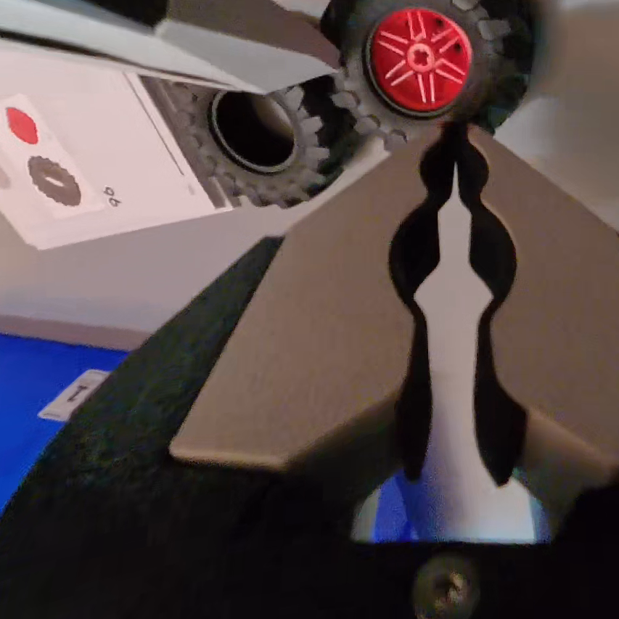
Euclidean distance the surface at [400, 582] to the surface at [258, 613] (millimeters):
12
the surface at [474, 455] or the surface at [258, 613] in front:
surface at [258, 613]
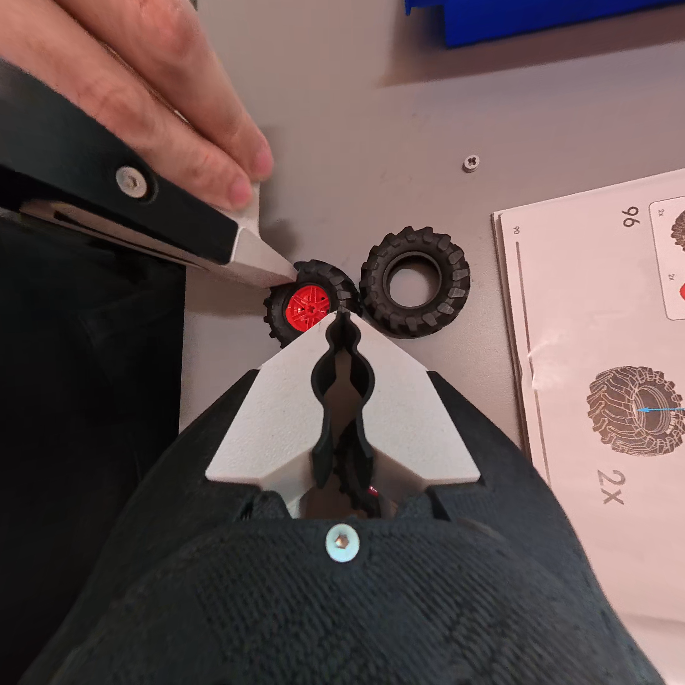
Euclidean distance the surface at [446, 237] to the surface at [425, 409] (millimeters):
94
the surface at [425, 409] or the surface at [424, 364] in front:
surface at [425, 409]
